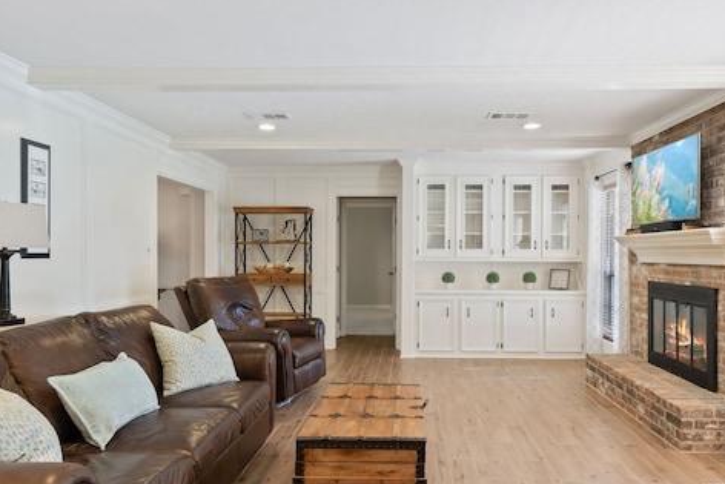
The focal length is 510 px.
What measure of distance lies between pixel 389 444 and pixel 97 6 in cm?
240

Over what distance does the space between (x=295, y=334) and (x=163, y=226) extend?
3.30 m

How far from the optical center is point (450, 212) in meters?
6.24

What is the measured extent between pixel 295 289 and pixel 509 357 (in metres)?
2.87

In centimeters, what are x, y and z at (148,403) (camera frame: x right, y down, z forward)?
(-103, 78, 246)

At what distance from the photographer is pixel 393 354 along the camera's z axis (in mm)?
6345

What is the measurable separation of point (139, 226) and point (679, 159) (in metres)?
4.42

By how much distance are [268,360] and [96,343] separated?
0.99 m

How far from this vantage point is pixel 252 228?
6817mm

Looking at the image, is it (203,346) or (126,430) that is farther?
(203,346)

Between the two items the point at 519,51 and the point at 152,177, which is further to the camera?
the point at 152,177

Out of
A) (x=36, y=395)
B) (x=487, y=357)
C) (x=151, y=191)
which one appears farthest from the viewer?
(x=487, y=357)

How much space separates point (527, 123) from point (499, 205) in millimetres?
1917

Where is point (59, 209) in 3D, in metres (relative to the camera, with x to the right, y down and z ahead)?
(-2.08, -0.21, 3.65)

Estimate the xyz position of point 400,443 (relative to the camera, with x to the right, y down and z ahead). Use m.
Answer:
(0.16, 0.83, 2.03)

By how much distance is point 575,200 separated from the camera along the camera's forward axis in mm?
6087

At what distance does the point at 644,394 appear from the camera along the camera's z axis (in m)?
3.48

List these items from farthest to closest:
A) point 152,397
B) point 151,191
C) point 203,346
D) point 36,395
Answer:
point 151,191 > point 203,346 > point 152,397 > point 36,395

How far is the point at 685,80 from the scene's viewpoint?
3.04 meters

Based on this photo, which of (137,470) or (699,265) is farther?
(699,265)

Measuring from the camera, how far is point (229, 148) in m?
5.29

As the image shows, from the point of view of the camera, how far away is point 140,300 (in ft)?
15.1

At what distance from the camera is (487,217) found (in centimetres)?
618
